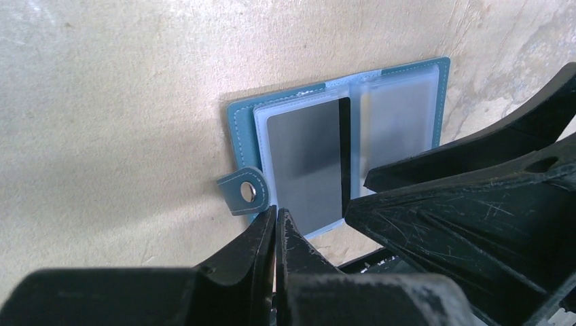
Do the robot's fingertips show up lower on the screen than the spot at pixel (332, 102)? Yes.
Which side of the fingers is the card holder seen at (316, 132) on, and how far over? The arm's lateral step to align the jaws with the card holder seen at (316, 132) is 2.3 centimeters to the right.
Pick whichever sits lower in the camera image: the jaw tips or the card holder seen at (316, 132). The jaw tips are lower in the camera image.
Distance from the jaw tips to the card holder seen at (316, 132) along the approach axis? To be level with the card holder seen at (316, 132), the gripper must still advance 4.9 centimeters.
